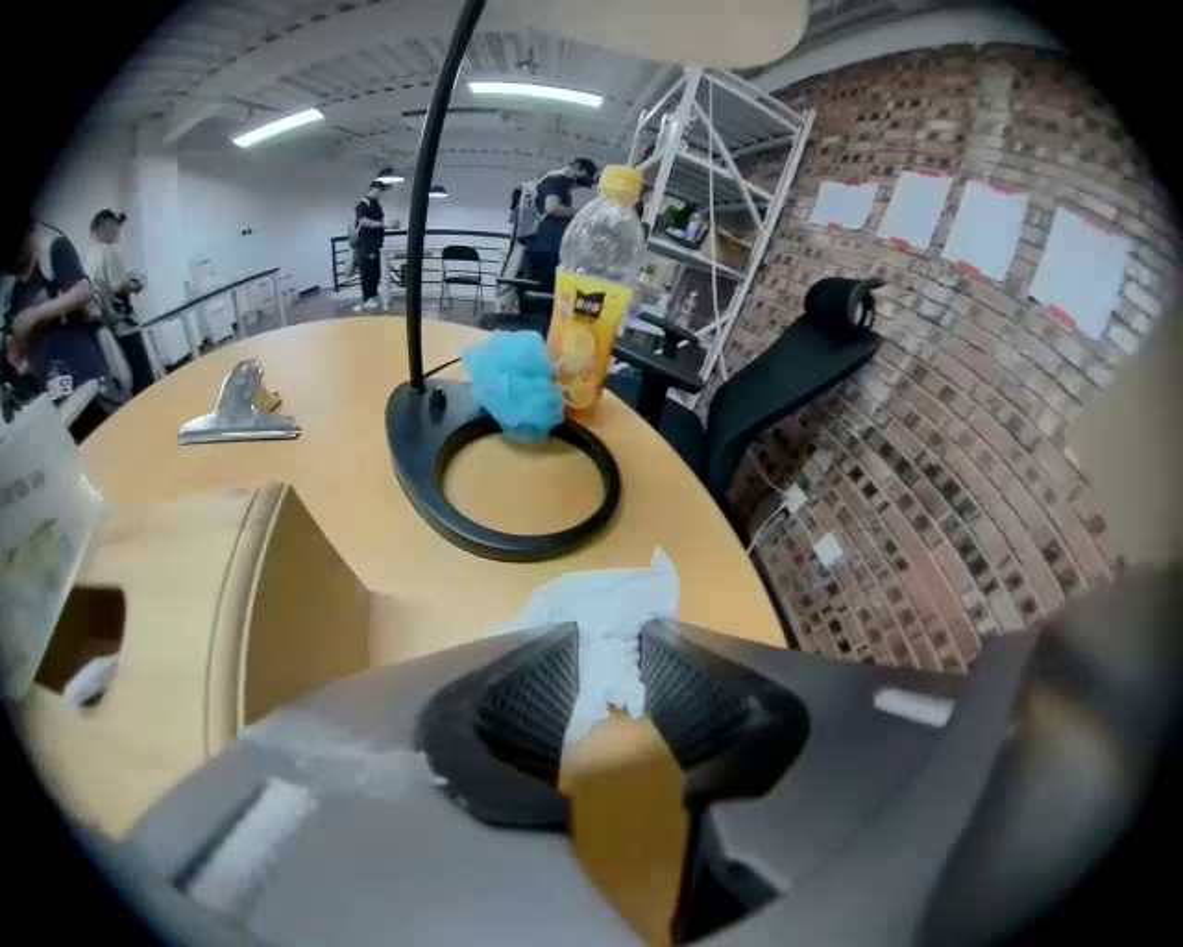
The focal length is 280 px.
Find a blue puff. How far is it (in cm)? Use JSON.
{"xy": [514, 383], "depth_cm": 20.3}
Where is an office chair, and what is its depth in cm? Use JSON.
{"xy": [795, 372], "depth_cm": 61.3}
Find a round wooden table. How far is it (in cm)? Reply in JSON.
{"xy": [372, 613], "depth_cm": 10.9}
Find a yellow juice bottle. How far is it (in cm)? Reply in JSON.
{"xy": [592, 298], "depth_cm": 19.3}
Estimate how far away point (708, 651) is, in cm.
7.1
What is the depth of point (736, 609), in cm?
16.6
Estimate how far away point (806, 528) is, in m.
0.915
